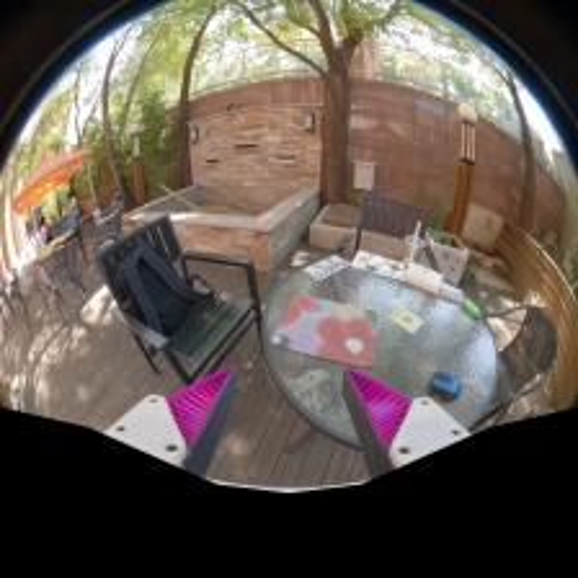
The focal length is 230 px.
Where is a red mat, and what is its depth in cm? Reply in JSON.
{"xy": [331, 328], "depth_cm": 58.0}
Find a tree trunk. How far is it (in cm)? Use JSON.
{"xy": [336, 117], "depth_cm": 241.9}
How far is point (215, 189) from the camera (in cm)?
376.0
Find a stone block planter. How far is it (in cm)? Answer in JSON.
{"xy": [241, 220], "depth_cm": 204.5}
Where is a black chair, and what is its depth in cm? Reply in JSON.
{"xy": [212, 339], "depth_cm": 93.8}
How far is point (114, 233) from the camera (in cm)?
201.4
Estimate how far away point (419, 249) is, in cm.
79.7
